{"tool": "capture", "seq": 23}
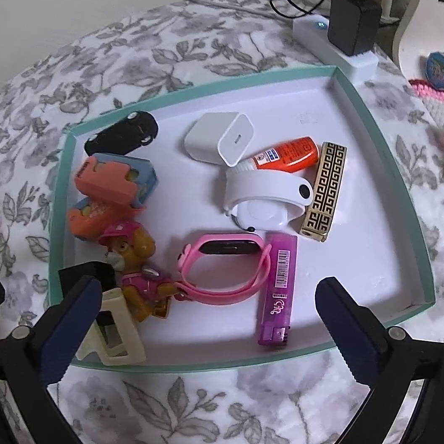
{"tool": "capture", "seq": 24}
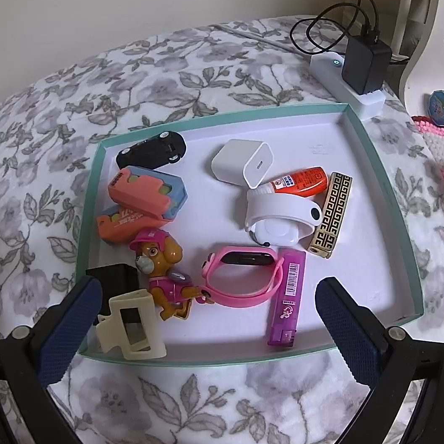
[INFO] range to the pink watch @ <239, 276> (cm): 21
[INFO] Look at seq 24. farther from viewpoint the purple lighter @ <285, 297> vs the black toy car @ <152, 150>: black toy car
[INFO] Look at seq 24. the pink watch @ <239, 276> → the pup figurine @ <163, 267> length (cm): 6
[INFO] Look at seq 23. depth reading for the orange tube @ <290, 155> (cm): 19
